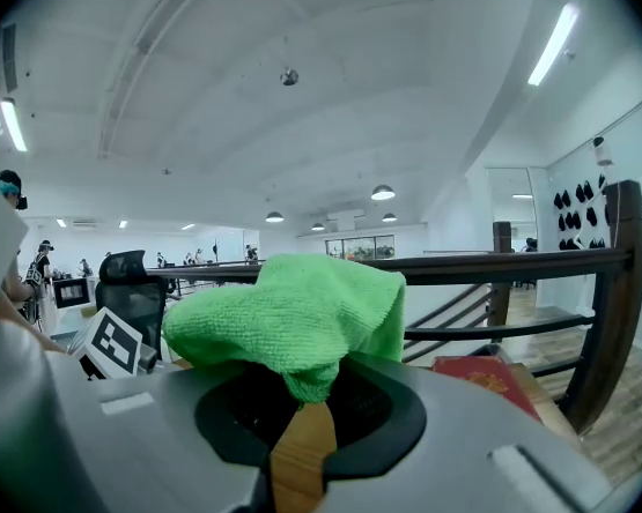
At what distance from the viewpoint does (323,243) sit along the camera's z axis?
708.9cm

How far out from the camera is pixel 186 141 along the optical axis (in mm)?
2588

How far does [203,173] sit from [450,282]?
5162 mm

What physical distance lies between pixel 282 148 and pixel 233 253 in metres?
3.854

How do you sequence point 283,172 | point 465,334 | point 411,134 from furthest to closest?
point 283,172 → point 411,134 → point 465,334

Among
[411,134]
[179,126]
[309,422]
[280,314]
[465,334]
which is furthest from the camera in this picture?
[411,134]

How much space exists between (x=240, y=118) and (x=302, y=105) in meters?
1.128

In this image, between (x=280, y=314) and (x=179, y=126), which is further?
(x=179, y=126)

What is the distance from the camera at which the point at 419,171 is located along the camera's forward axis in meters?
4.193

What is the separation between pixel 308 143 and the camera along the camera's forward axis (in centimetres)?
336.1

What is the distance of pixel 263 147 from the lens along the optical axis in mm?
3302

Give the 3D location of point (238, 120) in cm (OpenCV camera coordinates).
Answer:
(-147.1, -247.2, 250.1)

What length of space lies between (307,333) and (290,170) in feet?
15.760

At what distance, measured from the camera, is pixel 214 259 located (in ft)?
17.282

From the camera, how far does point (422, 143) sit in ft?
10.525

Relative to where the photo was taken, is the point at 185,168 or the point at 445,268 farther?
the point at 185,168

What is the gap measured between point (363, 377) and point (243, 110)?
365.2 centimetres

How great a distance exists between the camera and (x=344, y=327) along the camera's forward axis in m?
0.073

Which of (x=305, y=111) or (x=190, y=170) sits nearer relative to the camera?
(x=305, y=111)

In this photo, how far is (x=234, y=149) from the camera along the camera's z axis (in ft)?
10.511

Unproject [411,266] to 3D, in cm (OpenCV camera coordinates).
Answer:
(25.6, 2.7, 46.0)

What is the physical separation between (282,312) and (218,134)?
4090mm

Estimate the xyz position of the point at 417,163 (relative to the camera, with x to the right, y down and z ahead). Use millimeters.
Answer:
(2502, -2439, 3902)
